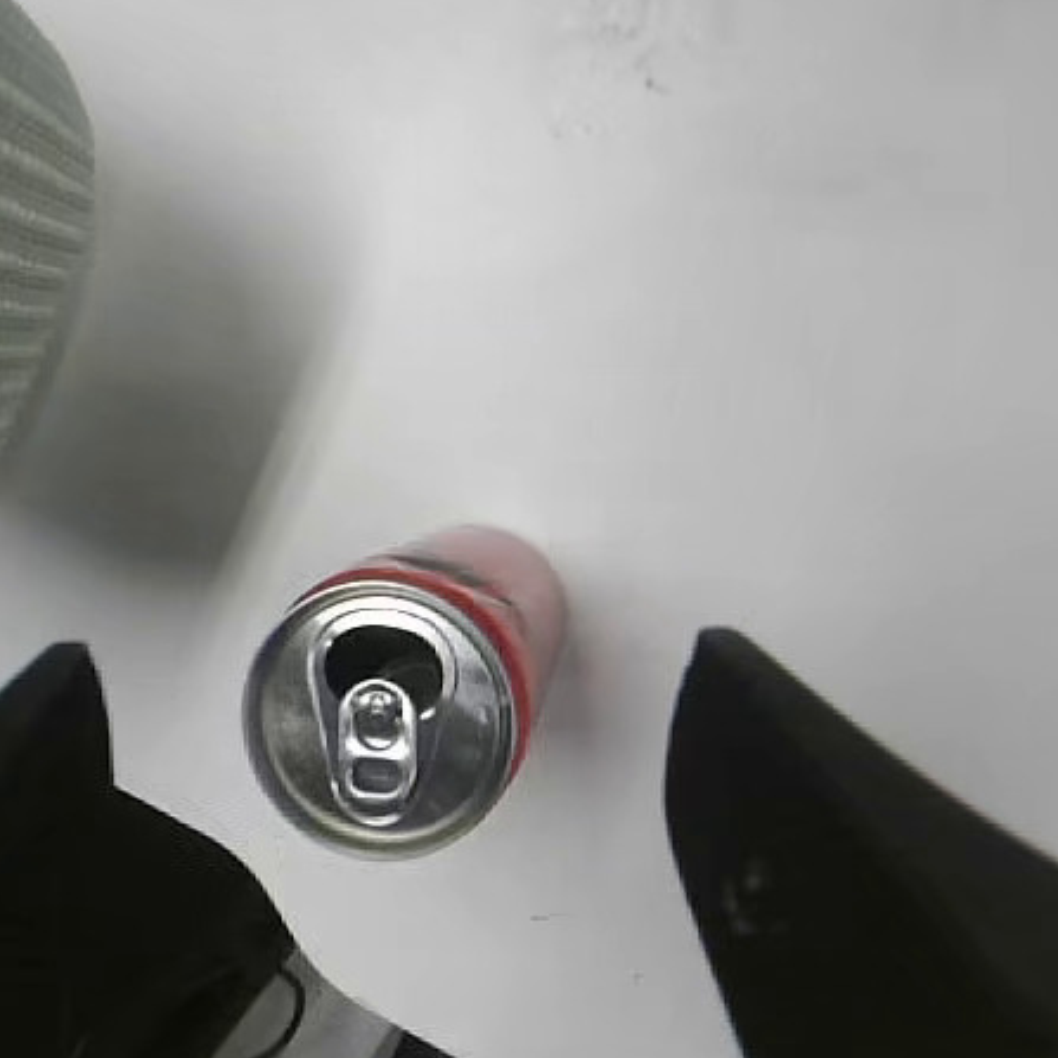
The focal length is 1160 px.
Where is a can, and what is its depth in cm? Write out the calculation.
Location: (394, 692)
Edge pixels: (267, 640), (533, 724)
Span in the image = √((533 - 267)² + (724 - 640)²) = 279 px
Physical span ≈ 5.7 cm
Distance = focal length · physical span / span in the image = 1160 · 5.7 / 279 = 23.7 cm
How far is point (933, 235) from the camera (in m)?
0.34
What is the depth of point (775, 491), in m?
0.35
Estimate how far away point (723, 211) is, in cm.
35.0
